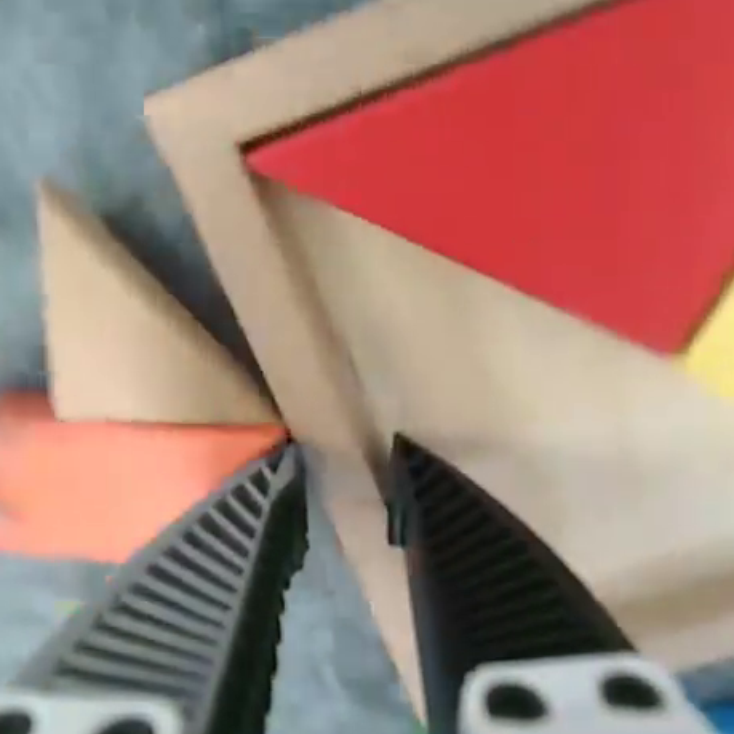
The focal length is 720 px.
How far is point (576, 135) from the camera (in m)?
0.097
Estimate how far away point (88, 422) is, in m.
0.109
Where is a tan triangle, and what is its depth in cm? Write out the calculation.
Position in the image: (115, 339)
Edges: (53, 409), (170, 295)
Size in pixels = √((170 - 53)² + (409 - 295)²) = 163 px
True size ≈ 2.4 cm
Distance from the camera = focal length × true size / size in pixels = 720 × 2.4 / 163 = 10.6 cm
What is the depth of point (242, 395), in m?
0.110
